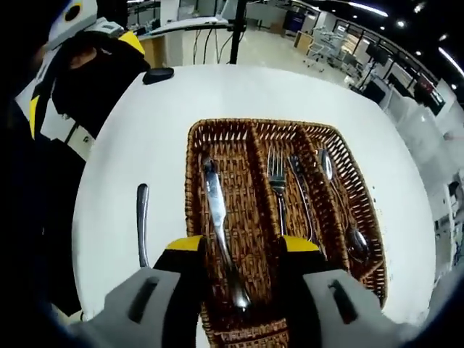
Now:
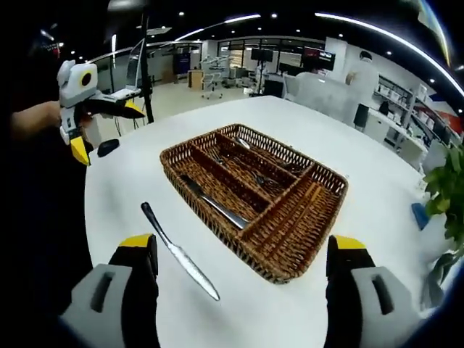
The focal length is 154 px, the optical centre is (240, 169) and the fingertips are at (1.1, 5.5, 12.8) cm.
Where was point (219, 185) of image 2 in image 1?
[253, 224]
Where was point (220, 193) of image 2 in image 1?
[246, 239]
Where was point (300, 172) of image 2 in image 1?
[362, 264]
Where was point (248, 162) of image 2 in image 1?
[316, 204]
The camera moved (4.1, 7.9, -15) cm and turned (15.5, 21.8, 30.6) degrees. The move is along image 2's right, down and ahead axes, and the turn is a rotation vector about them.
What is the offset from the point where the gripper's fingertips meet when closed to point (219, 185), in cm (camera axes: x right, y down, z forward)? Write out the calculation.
Same point in image 1: (253, 224)
Lens distortion: small
Without the rotation = (253, 224) rotated by (-15.5, -21.8, -30.6) degrees = (236, 275)
Parallax in y = 275 - 185 = 90 px
Pixels from centre = 275 - 169 = 106 px
Depth = (focal length * move down - pixels from centre * move ahead) / parallax = (154 * 7.9 - 106 * (-15)) / 90 = (1216.6 - (-1590)) / 90 = 2806.6 / 90 = 31.2 cm
Right of the camera ~ -4.3 cm
Down from the camera ~ 3.5 cm
From the fingertips = (right, down, depth) - fingertips = (-4.3, 3.5, 31.2) - (1.1, 5.5, 12.8) = (-5.4, -2.0, 18.4) cm
Between the fingers? no
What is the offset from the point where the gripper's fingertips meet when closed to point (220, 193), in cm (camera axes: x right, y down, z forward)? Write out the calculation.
Same point in image 1: (246, 239)
Lens distortion: small
Without the rotation = (246, 239) rotated by (-15.5, -21.8, -30.6) degrees = (239, 298)
Parallax in y = 298 - 193 = 105 px
Pixels from centre = 298 - 169 = 129 px
Depth = (focal length * move down - pixels from centre * move ahead) / parallax = (154 * 7.9 - 129 * (-15)) / 105 = (1216.6 - (-1935)) / 105 = 3151.6 / 105 = 30.0 cm
Right of the camera = (x - centre x) * depth / focal length = (220 - 240) * 30.0 / 154 = -3.9 cm
Down from the camera = (y - centre y) * depth / focal length = (193 - 169) * 30.0 / 154 = 4.7 cm
From the fingertips = (right, down, depth) - fingertips = (-3.9, 4.7, 30.0) - (1.1, 5.5, 12.8) = (-5.0, -0.8, 17.2) cm
Between the fingers? no
